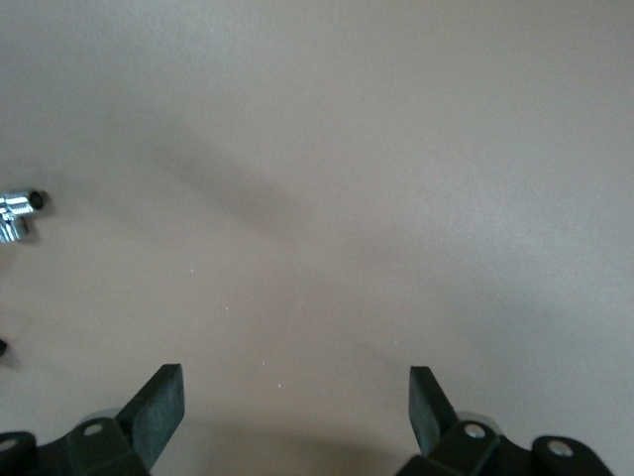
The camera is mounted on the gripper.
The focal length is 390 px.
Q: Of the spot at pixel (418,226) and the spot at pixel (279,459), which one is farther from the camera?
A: The spot at pixel (279,459)
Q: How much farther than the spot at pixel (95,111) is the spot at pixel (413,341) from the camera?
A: Approximately 4.6 cm
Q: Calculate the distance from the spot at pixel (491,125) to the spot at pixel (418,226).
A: Approximately 9.2 cm
